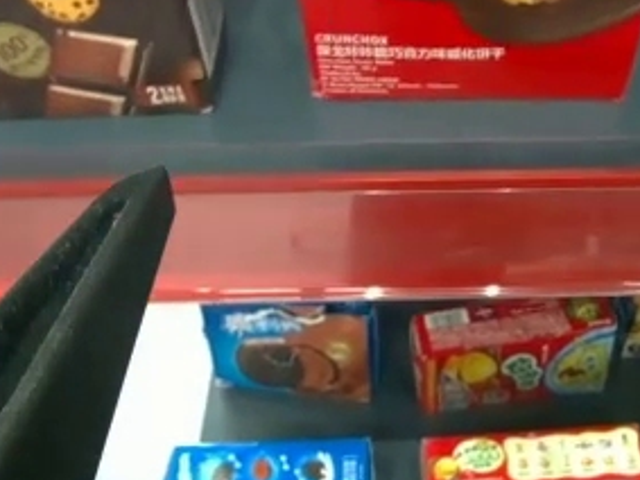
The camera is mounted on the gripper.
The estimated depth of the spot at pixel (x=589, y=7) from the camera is 18.5 cm.
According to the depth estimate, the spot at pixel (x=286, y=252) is 21.3 cm from the camera.
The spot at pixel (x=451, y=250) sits 20.7 cm from the camera.
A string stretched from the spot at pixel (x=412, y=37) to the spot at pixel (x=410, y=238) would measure 5.5 cm.
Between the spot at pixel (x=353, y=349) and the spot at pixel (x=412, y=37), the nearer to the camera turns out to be the spot at pixel (x=412, y=37).
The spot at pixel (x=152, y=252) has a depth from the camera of 12.3 cm.
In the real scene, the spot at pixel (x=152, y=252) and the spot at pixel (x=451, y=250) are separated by 10.6 cm, point to point.
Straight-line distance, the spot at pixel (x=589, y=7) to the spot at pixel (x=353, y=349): 37.9 cm.
